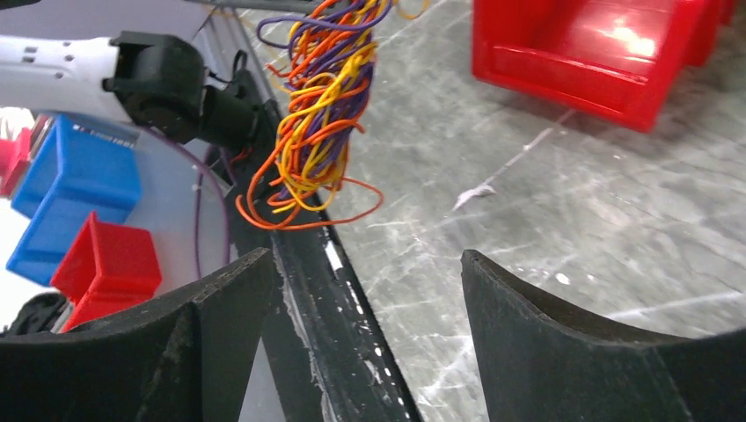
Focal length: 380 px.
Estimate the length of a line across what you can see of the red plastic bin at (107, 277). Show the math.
Actual size ≈ 14.5 cm
Opposite edges: (51, 282), (153, 244)
Apparent size = √((153 − 51)² + (282 − 244)²) = 109 px
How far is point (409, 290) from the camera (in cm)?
29.6
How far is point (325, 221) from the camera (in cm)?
36.1
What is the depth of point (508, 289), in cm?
9.9
